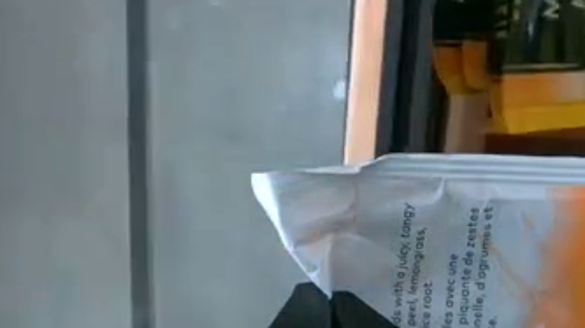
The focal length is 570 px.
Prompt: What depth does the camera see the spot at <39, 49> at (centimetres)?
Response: 176.7 cm or so.

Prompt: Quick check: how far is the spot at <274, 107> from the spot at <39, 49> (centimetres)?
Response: It comes to 91.6 cm.

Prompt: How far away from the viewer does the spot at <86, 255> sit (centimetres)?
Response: 173.7 cm, roughly.

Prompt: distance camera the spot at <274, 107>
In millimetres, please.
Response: That's 1276 mm.

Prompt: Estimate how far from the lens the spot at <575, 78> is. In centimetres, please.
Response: 12.6 cm.

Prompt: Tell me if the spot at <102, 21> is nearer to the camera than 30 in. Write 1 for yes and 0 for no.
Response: 0

